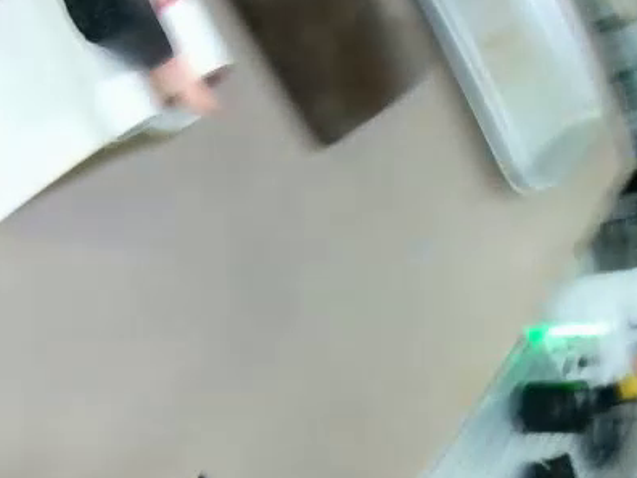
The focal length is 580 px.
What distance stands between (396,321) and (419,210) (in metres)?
0.102

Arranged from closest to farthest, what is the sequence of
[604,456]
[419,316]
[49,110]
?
[49,110], [419,316], [604,456]

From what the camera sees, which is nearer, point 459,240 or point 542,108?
point 459,240

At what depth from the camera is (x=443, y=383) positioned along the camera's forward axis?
487 millimetres

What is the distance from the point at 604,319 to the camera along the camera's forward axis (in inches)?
31.48

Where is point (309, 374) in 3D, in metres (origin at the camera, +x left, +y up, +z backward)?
(0.006, -0.093, -0.398)

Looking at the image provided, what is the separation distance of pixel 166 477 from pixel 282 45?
0.312 meters

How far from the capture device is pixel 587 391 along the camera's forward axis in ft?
2.519

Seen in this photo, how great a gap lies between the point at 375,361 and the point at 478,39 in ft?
1.283

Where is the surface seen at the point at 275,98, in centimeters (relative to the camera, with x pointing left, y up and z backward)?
(3.1, 10.3, -42.1)

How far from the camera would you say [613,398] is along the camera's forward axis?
0.886 meters

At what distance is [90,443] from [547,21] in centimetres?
75.8

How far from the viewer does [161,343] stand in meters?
0.334

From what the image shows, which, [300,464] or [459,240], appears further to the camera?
[459,240]

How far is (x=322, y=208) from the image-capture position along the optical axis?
1.422 feet

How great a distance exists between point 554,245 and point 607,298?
0.235 meters

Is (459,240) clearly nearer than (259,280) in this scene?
No

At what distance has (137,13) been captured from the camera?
0.201 meters

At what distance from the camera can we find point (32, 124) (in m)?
0.267

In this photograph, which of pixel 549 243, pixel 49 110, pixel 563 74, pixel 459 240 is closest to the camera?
pixel 49 110

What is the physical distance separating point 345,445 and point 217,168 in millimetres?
216

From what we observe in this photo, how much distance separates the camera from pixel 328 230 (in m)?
0.433

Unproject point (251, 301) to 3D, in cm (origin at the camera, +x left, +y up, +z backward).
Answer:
(4.4, -4.1, -38.0)
